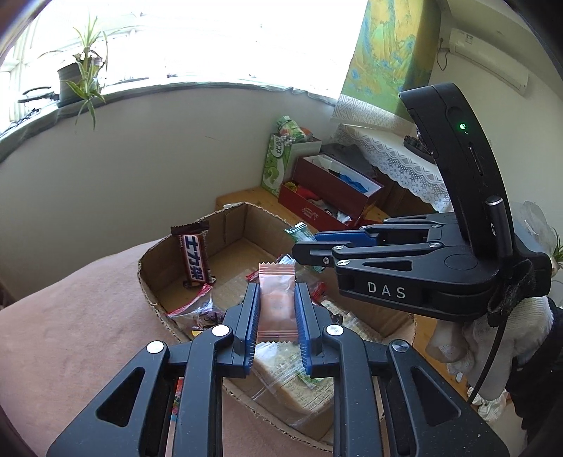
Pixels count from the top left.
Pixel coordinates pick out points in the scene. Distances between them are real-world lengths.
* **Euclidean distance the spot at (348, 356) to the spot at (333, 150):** 1.00 m
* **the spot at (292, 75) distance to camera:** 1.44 m
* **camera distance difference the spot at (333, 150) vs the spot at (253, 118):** 0.26 m
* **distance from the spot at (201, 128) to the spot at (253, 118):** 0.20 m
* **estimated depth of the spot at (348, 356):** 0.06 m
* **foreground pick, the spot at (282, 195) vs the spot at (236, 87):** the spot at (236, 87)
